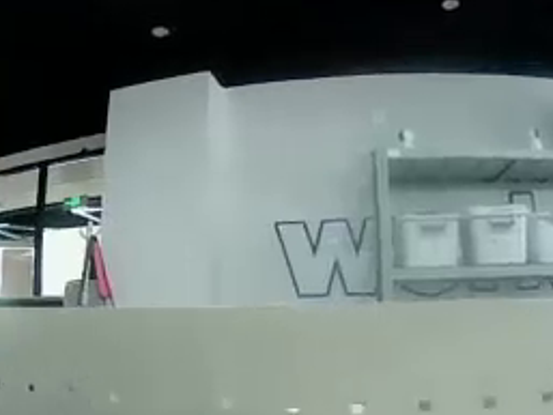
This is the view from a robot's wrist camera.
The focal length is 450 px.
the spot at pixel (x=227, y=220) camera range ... 2.83 m
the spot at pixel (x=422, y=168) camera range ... 2.24 m
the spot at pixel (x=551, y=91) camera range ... 2.59 m
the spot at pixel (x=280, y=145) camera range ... 2.87 m
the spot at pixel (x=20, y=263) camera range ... 3.70 m
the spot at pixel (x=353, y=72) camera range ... 2.96 m
